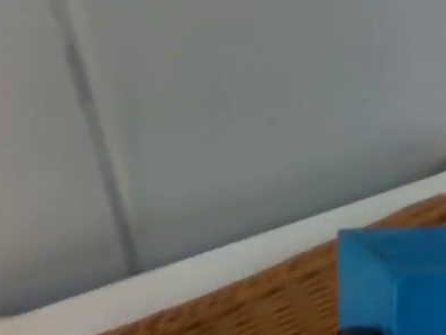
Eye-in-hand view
I need to know: is pixel (x=379, y=319) nearer the camera than pixel (x=398, y=77) is? Write 1 for yes and 0 for no.
1

Find the depth of pixel (x=44, y=325). Answer in cm.
About 42.7 centimetres.

distance camera pixel (x=196, y=291)
Answer in cm.
About 44.7 centimetres.

Give an estimate of the distance between pixel (x=170, y=18) and pixel (x=111, y=174). Answer in cm.
About 12.6 centimetres.

I need to know: is pixel (x=377, y=21) nearer the camera than pixel (x=170, y=18) is? Write 1 for yes and 0 for no.
0

Distance between pixel (x=398, y=77) and pixel (x=377, y=21) please
Answer in cm.
About 6.3 centimetres.

depth of pixel (x=111, y=174)
Answer in cm.
About 47.8 centimetres.

Pixel (x=379, y=319) to pixel (x=44, y=325), how far, in cm?
About 35.1 centimetres.

